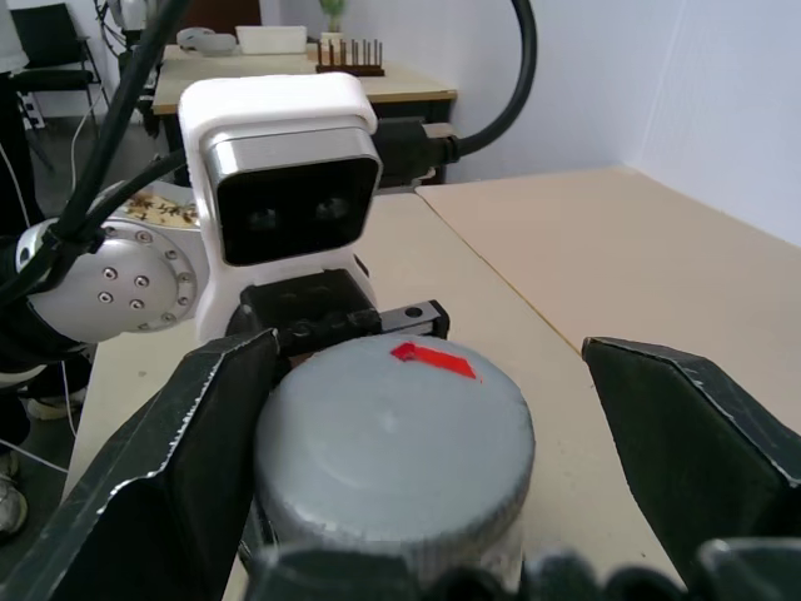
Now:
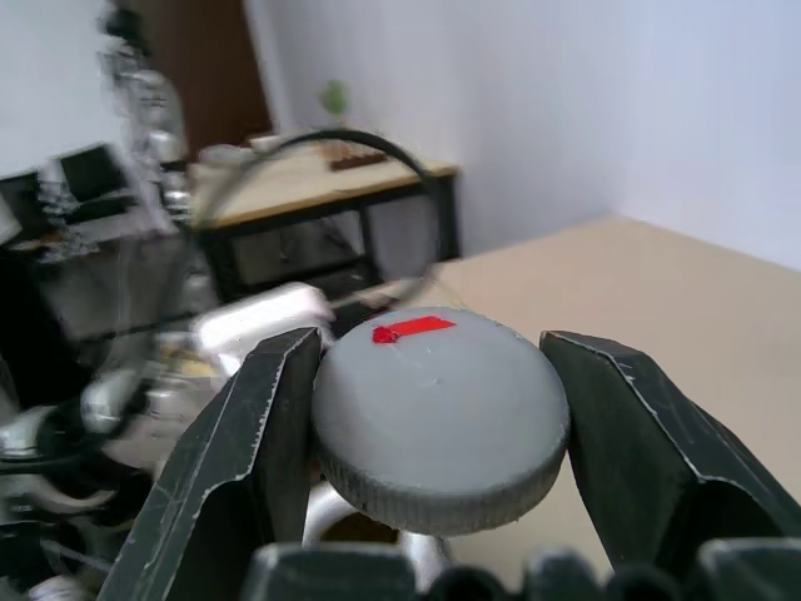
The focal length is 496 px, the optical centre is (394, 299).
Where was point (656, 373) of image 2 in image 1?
on the gripper
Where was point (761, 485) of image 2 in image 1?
on the gripper
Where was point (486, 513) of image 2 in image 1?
on the gripper
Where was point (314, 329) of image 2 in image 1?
on the gripper
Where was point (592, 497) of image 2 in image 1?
on the gripper
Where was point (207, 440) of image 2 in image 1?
on the gripper
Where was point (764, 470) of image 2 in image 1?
on the gripper
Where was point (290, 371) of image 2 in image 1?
on the gripper
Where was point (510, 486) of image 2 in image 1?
on the gripper
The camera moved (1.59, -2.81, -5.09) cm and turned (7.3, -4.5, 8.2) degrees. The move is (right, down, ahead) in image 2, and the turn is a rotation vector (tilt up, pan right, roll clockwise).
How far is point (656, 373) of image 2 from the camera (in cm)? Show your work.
Match in image 1: it moves with the camera, so can't triangulate
Depth by eye ≈ 7.3 cm
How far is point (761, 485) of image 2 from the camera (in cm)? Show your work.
Match in image 1: it moves with the camera, so can't triangulate
Depth by eye ≈ 6.0 cm
